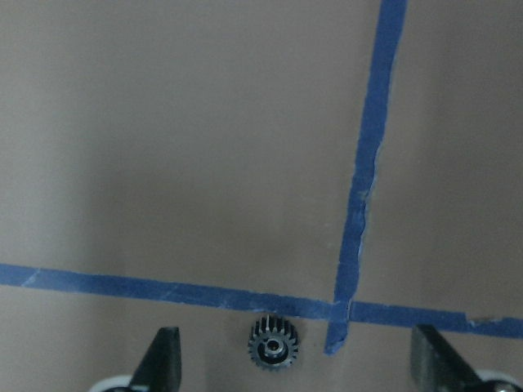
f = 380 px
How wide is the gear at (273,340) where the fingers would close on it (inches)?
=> 0.9 inches
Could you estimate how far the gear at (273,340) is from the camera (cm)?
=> 16.7 centimeters
